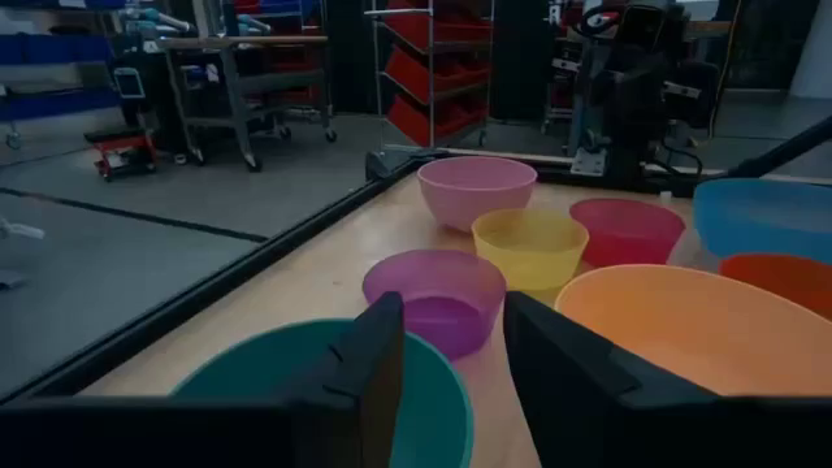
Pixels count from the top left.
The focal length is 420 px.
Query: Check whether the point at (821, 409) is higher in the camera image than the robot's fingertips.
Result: no
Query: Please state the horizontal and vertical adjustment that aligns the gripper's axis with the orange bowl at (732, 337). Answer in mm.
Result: right by 220 millimeters, down by 118 millimeters
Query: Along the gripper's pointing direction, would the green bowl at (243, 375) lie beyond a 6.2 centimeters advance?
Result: yes
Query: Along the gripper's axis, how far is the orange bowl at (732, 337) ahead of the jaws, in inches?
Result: around 6.6 inches
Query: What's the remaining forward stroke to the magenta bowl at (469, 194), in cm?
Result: around 37.4 centimeters
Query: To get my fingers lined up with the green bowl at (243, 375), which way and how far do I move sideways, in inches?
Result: left by 4.4 inches
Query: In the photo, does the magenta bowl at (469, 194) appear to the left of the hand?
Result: no
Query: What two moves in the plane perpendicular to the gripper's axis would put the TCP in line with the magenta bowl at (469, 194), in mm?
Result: right by 46 millimeters, down by 62 millimeters
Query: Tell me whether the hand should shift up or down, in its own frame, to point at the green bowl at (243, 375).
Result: down
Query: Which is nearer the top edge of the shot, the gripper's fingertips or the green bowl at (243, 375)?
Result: the gripper's fingertips
